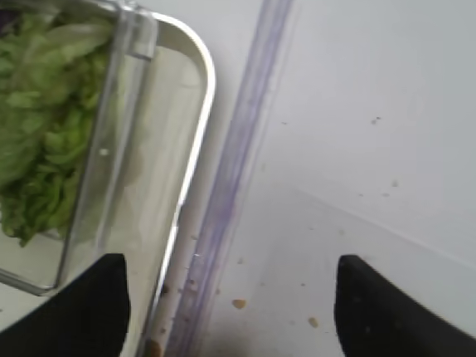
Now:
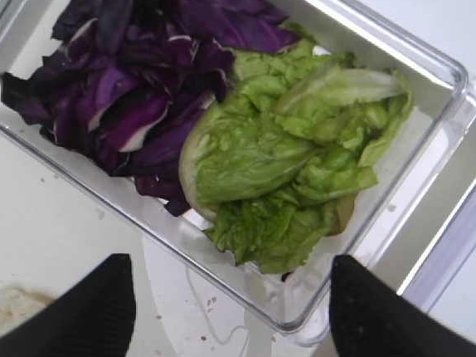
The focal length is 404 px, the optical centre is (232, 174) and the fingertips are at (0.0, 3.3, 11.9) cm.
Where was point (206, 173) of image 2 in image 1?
out of view
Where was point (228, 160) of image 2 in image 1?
out of view
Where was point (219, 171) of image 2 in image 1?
out of view
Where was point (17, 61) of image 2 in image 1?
out of view
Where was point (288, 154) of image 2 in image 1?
[36, 128]
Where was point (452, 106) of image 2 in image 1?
[117, 37]
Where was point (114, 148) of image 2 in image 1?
out of view
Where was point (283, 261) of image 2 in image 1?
[67, 228]
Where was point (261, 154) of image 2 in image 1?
[13, 135]
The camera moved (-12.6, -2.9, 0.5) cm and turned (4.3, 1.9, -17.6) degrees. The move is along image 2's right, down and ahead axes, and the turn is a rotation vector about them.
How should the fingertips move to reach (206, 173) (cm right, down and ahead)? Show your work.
In image 1: out of view, so can't triangulate
Depth: about 20.5 cm
Right of the camera = (x - centre x) * depth / focal length = (206 - 232) * 20.5 / 404 = -1.3 cm
Down from the camera = (y - centre y) * depth / focal length = (173 - 174) * 20.5 / 404 = -0.1 cm
Offset = (right, down, depth) - fingertips = (-1.3, -0.1, 20.5) - (0.0, 3.3, 11.9) = (-1.3, -3.4, 8.6) cm
Would the fingertips close on that exact spot? no
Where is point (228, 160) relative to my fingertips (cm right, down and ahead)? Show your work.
In image 1: out of view, so can't triangulate
Depth: about 20.8 cm
Right of the camera = (x - centre x) * depth / focal length = (228 - 232) * 20.8 / 404 = -0.2 cm
Down from the camera = (y - centre y) * depth / focal length = (160 - 174) * 20.8 / 404 = -0.7 cm
Offset = (right, down, depth) - fingertips = (-0.2, -0.7, 20.8) - (0.0, 3.3, 11.9) = (-0.2, -4.0, 8.9) cm
Would the fingertips close on that exact spot? no
